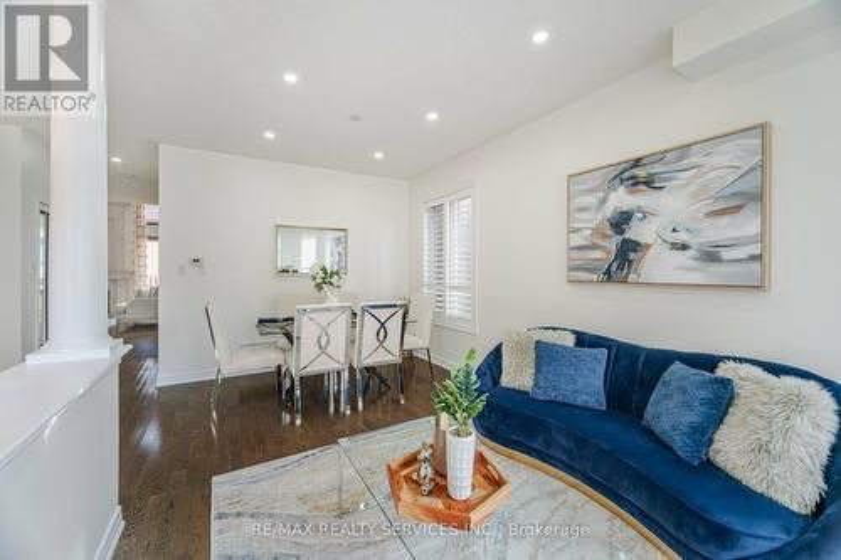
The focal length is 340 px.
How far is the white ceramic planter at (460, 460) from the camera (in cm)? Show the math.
Edge pixels: (461, 436), (459, 500)
Actual size ≈ 27.2 cm
Size in the image = √((461 - 459)² + (500 - 436)²) = 64 px
Depth = focal length · actual size / size in the image = 340 · 27.2 / 64 = 144.5 cm
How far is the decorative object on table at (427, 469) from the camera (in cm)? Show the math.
Edge pixels: (424, 443), (427, 495)
Actual size ≈ 23.5 cm
Size in the image = √((427 - 424)² + (495 - 443)²) = 52 px
Depth = focal length · actual size / size in the image = 340 · 23.5 / 52 = 153.7 cm
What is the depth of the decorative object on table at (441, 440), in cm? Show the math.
Edge pixels: (442, 412), (438, 474)
Actual size ≈ 29.2 cm
Size in the image = √((442 - 438)² + (474 - 412)²) = 62 px
Depth = focal length · actual size / size in the image = 340 · 29.2 / 62 = 160.1 cm
